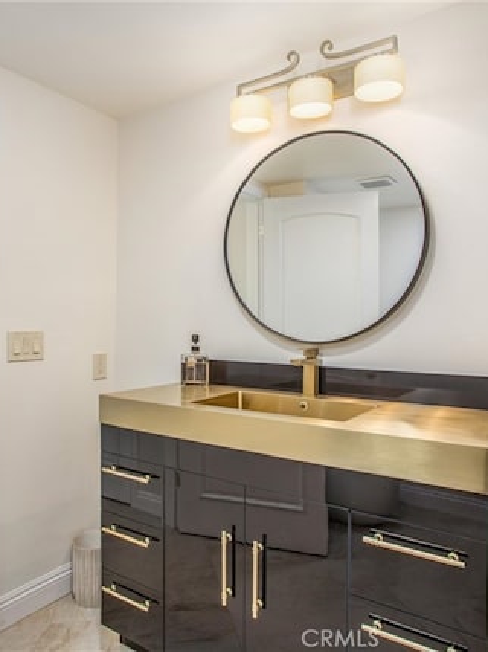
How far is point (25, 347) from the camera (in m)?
1.941
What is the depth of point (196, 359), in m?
1.961
